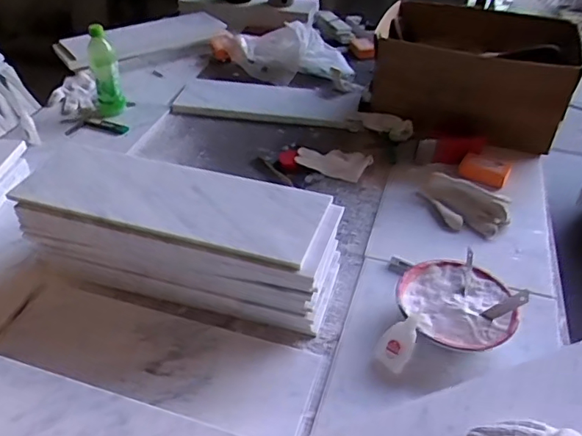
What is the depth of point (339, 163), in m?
1.08
